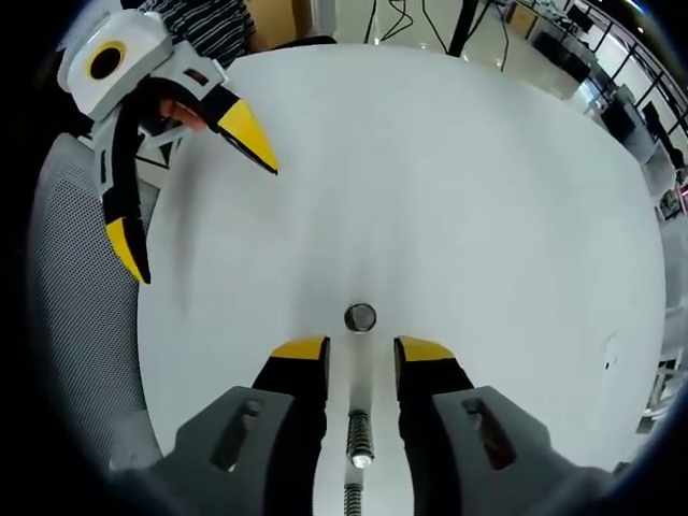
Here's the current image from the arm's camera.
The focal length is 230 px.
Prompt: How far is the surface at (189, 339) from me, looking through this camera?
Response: Approximately 14.7 cm

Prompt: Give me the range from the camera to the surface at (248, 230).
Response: Approximately 17.8 cm

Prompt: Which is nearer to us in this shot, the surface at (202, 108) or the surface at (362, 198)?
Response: The surface at (202, 108)

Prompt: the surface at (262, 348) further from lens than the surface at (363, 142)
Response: No

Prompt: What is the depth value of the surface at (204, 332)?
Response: Approximately 15.0 cm

